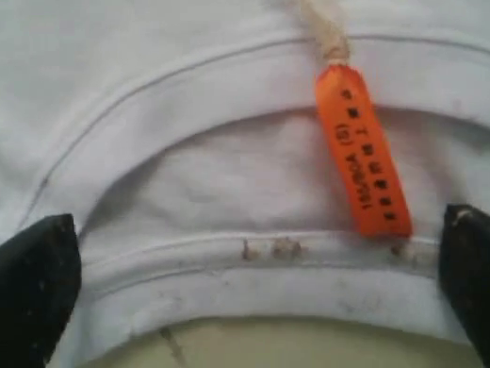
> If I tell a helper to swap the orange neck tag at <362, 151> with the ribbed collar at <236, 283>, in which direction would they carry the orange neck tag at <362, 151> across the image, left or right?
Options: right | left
left
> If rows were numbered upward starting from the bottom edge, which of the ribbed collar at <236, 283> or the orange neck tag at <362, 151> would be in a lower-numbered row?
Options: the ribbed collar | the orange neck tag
the ribbed collar
